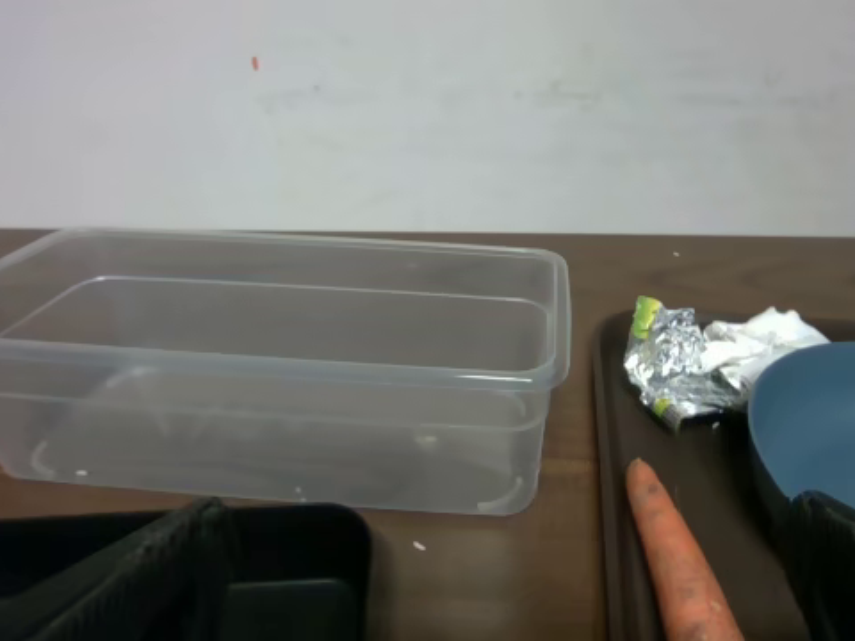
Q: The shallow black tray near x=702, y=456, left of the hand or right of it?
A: right
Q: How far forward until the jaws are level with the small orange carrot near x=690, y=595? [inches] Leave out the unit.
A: 3.7
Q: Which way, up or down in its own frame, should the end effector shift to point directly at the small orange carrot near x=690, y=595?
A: down
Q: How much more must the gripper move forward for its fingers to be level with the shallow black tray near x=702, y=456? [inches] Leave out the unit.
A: 7.9
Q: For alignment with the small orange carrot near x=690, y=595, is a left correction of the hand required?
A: No
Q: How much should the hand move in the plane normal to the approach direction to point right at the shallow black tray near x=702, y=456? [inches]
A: 4.5 right; 5.9 down
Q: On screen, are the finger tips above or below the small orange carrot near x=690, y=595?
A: Above
